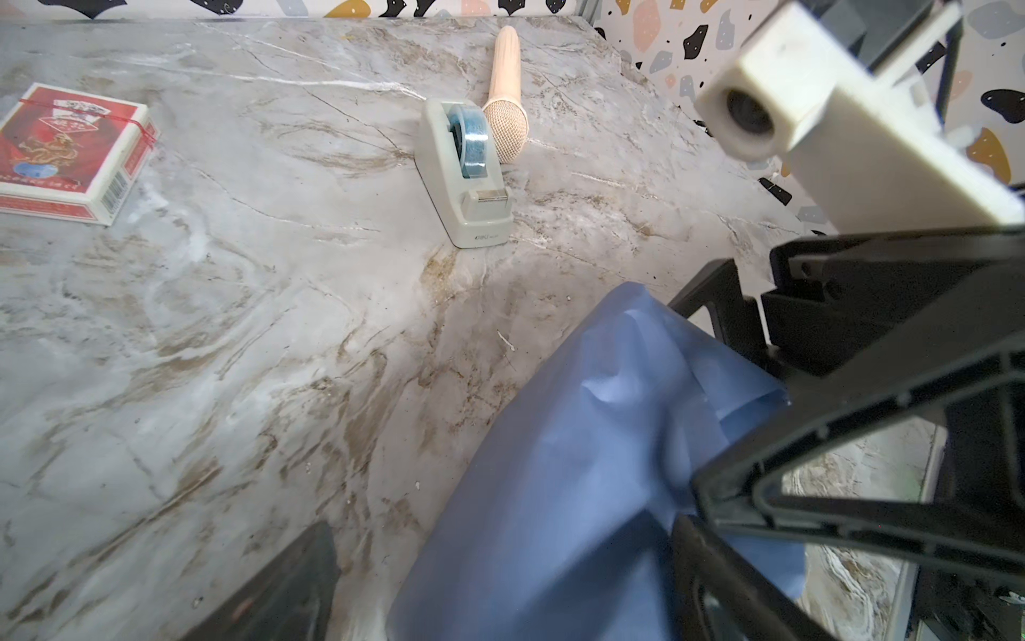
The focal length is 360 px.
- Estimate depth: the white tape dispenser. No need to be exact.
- Roughly 11 inches.
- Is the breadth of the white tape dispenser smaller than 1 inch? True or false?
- False
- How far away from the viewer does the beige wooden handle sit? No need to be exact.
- The depth is 17 inches.
